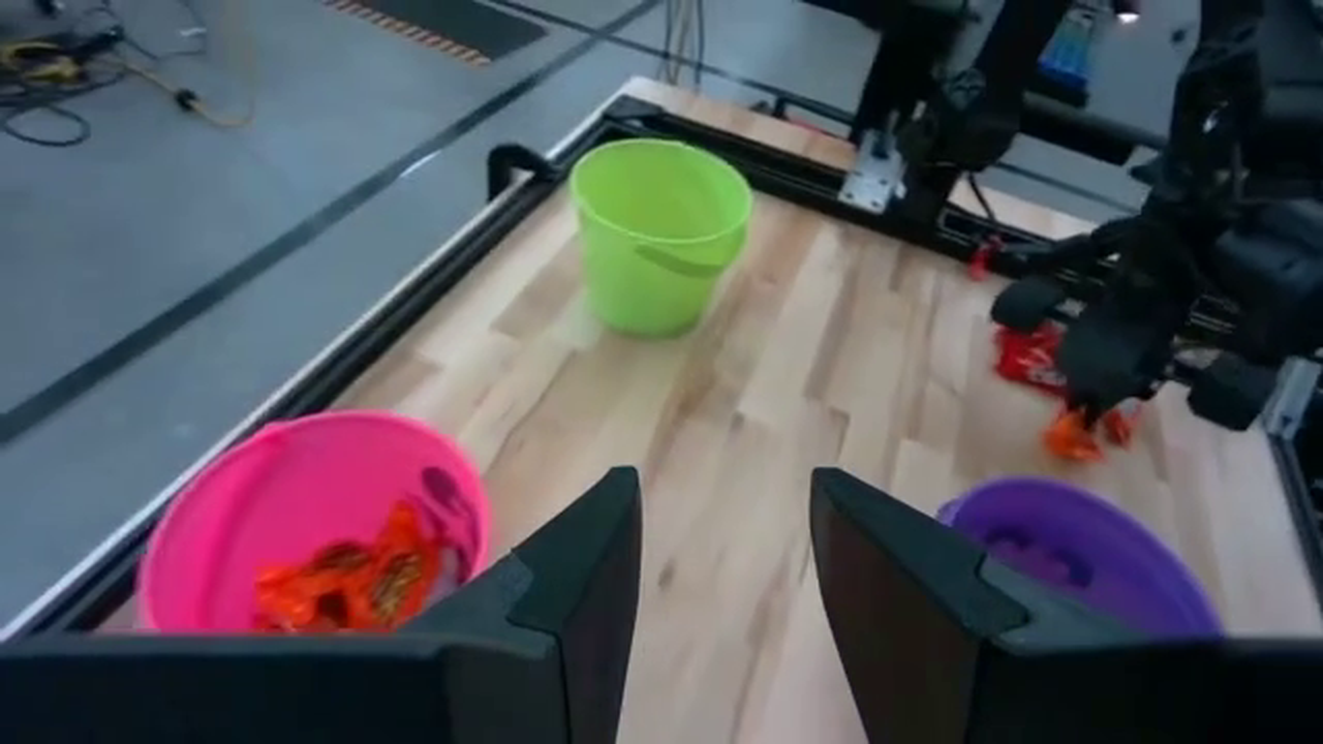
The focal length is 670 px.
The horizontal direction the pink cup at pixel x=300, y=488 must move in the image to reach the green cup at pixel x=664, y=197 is right.
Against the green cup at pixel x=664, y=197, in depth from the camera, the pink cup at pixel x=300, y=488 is closer.
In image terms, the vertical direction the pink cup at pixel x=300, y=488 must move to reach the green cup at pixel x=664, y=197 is up.
